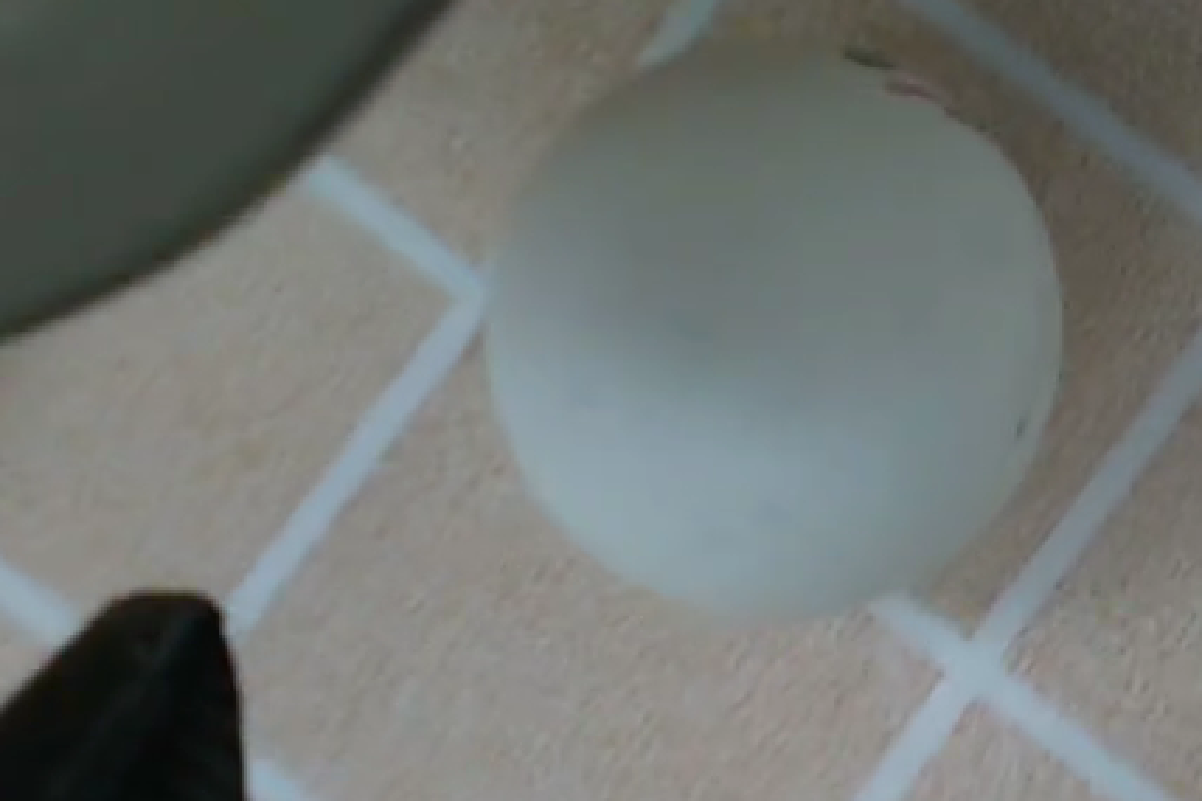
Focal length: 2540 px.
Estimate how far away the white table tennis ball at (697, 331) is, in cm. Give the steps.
Actual span ≈ 3.9 cm
Edge pixels: (491, 322), (1060, 349)
Span in the image = √((1060 − 491)² + (349 − 322)²) = 570 px
Depth = focal length × actual span / span in the image = 2540 × 3.9 / 570 = 17.4 cm
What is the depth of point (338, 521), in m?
0.199
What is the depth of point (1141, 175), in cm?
20.1
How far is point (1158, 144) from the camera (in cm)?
20.1
